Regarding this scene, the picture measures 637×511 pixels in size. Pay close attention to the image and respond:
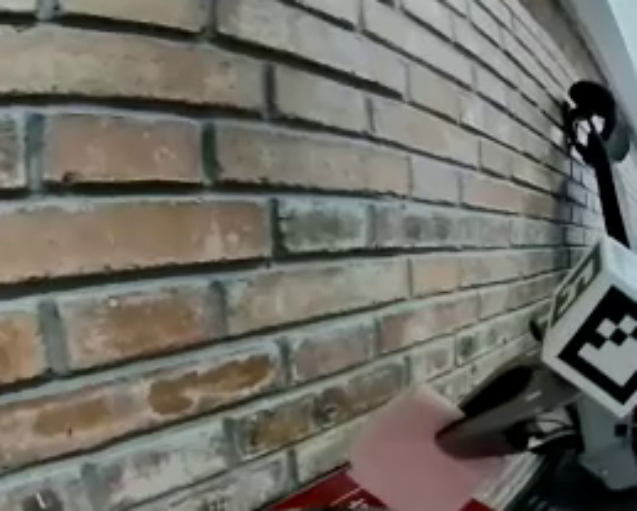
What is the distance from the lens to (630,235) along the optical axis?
0.66 m

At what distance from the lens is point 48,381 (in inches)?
7.95

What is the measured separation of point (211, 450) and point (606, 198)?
32.41 inches

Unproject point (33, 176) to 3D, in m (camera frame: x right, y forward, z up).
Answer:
(-0.176, 0.203, 0.056)

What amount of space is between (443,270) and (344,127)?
0.768 feet

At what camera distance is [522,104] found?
670 millimetres

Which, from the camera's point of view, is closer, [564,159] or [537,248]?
[537,248]

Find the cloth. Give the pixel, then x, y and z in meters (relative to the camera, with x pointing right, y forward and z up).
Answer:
(413, 452), at (0.081, 0.277, -0.163)

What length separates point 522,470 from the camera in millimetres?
755

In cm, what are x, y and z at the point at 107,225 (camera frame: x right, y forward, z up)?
(-14.0, 23.3, 2.4)

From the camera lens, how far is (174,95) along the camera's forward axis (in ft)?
0.86

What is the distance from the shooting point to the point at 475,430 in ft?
0.79

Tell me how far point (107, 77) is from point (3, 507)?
0.994ft

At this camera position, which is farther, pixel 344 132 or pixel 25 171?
pixel 344 132

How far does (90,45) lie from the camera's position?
222 millimetres

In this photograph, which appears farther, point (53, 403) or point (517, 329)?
point (517, 329)

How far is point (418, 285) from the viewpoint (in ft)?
1.49

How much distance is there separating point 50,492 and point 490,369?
65.3 cm
